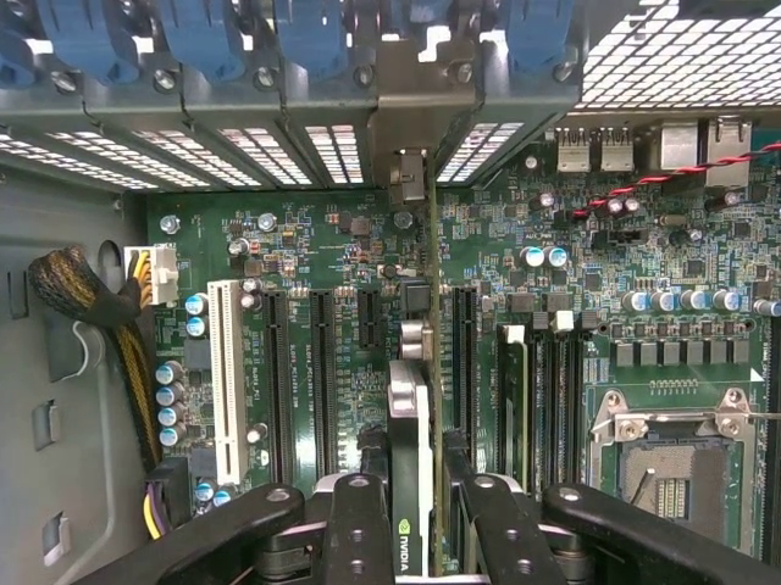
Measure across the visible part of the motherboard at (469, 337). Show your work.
Real size ~ 27.5 cm
Endpoints: (155, 317), (771, 357)
Size in pixels = sqrt((771 - 155)**2 + (357 - 317)**2) = 617 px
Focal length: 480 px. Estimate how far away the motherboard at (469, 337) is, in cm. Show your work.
Distance = focal length * real size / size in pixels = 480 * 27.5 / 617 = 21.4 cm
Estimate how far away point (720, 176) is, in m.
0.179
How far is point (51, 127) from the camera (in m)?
0.106
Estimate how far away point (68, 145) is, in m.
0.121
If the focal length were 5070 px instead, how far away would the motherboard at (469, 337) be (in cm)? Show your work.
Distance = focal length * real size / size in pixels = 5070 * 27.5 / 617 = 226.0 cm
